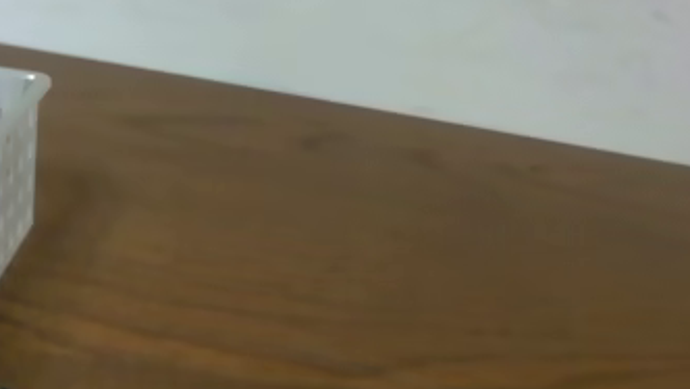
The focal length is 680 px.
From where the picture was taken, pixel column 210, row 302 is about 36.2 centimetres away.
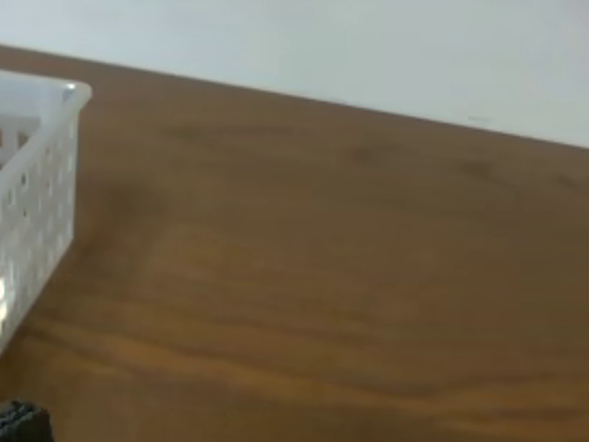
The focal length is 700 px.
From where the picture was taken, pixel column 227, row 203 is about 46.0 centimetres away.
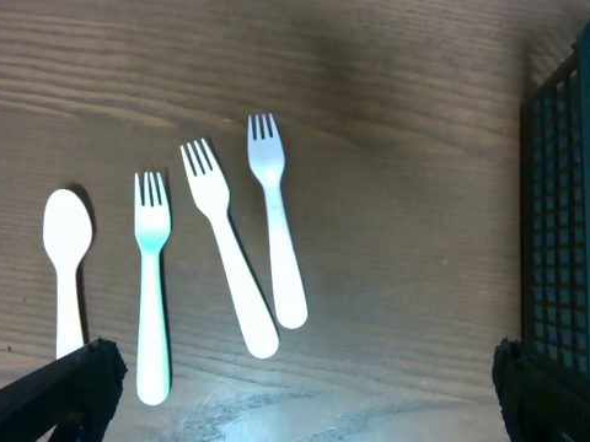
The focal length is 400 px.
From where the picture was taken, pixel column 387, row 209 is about 29.6 centimetres away.
